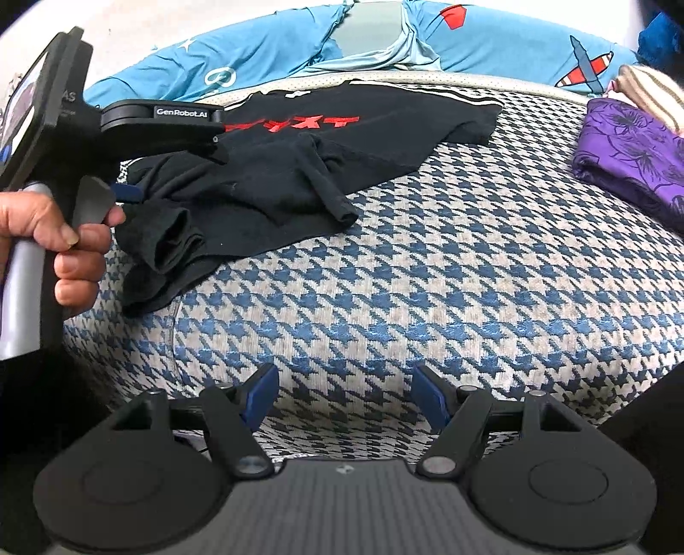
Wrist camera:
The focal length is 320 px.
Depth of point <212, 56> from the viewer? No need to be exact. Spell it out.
Forty-nine centimetres
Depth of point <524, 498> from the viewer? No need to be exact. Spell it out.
Four centimetres
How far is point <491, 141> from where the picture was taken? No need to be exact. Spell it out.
Thirty-three centimetres
